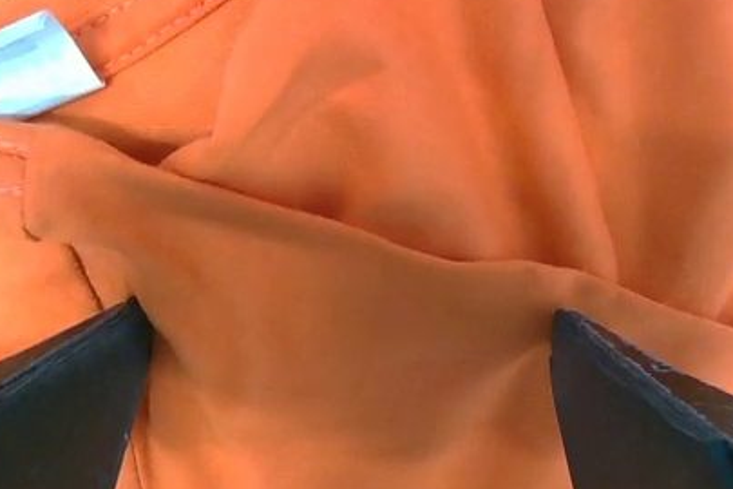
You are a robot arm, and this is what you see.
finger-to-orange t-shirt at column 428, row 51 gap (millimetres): 57
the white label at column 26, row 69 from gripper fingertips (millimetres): 78
